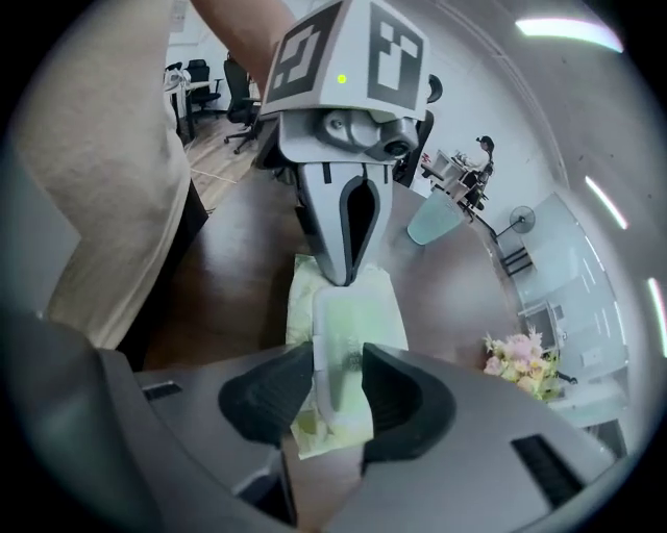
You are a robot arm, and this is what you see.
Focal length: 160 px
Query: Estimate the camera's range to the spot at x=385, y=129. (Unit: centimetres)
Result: about 7.9 cm
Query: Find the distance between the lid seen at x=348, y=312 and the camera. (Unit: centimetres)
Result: about 12.2 cm
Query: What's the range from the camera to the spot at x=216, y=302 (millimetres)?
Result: about 139 mm
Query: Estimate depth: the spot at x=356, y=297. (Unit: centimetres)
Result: about 13.2 cm
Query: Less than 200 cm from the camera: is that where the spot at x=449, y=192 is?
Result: no
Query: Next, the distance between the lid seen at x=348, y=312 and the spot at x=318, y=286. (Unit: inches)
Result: about 1.3 in
